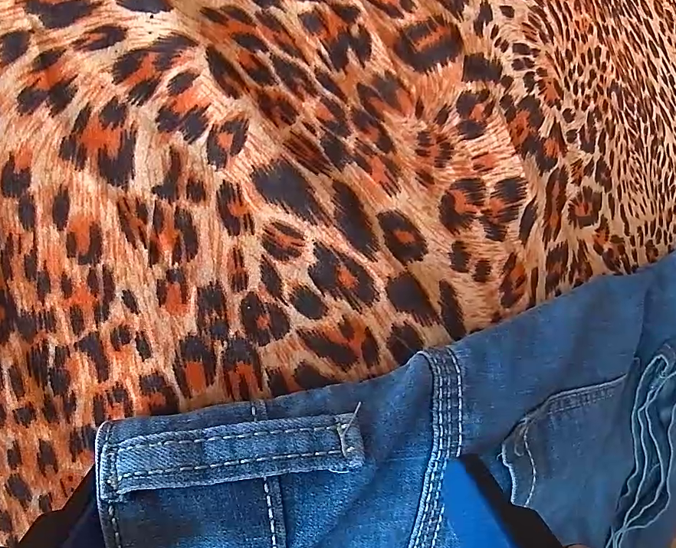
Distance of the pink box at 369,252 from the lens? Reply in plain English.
No pink box in view, so I can't say.

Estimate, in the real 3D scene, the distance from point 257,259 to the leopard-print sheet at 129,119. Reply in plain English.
As the crow flies, point 257,259 to the leopard-print sheet at 129,119 is 2.2 in.

